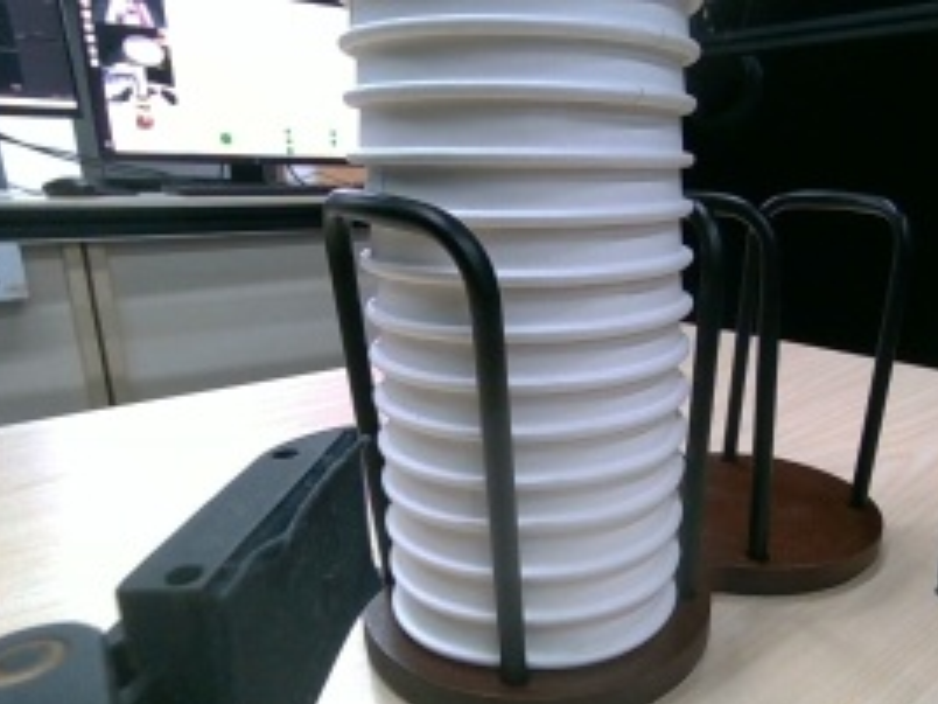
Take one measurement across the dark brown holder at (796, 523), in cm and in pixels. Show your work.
True size ≈ 15.6 cm
Opposite edges: (802, 190), (810, 590)
Apparent size = √((810 − 802)² + (590 − 190)²) = 400 px
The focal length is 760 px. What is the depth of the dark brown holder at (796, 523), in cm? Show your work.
Distance = focal length × true size ÷ apparent size = 760 × 15.6 ÷ 400 = 29.6 cm
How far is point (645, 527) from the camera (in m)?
0.202
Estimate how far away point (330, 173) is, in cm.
182.8
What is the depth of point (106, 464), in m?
0.372
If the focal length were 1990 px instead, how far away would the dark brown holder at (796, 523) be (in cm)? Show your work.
Distance = focal length × true size ÷ apparent size = 1990 × 15.6 ÷ 400 = 77.6 cm
